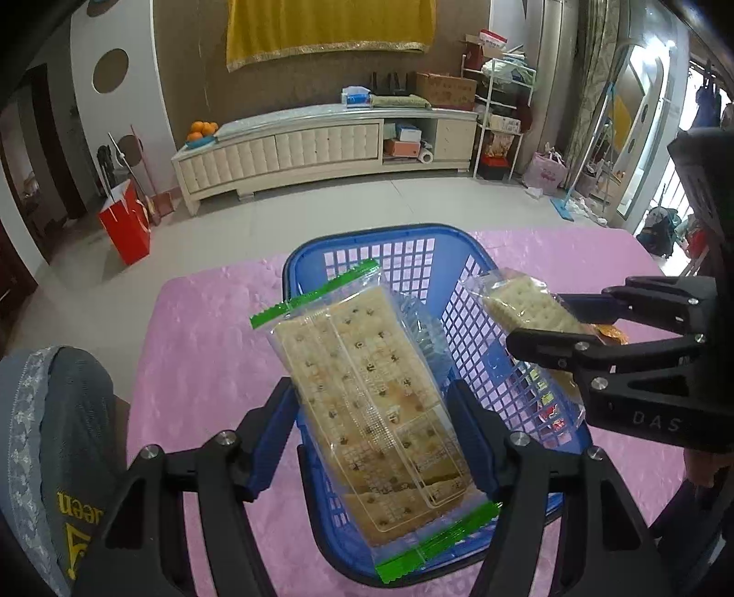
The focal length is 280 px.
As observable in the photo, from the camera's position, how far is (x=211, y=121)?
1212 millimetres

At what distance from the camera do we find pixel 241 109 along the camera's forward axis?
122.2 cm

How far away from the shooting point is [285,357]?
117 millimetres

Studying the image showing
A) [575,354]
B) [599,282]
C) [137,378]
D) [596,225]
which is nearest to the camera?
[575,354]

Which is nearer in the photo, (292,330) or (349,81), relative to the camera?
(292,330)

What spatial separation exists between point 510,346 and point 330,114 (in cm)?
141.8

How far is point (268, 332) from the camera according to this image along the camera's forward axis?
12.4cm

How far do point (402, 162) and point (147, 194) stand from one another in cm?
167.4

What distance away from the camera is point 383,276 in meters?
0.140

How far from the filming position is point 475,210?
1321mm

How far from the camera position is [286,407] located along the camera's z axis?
99 millimetres

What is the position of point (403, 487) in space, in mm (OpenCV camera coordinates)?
(13, 72, 95)

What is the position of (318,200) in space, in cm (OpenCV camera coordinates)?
(-26.5, -53.9, 133.1)

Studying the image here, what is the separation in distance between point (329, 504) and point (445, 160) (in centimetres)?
175.1

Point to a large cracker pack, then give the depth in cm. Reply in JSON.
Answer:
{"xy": [367, 395], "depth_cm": 11.2}

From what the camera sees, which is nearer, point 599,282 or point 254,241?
point 599,282

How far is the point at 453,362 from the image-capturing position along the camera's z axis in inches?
11.55

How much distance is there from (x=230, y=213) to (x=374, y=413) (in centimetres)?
149.3
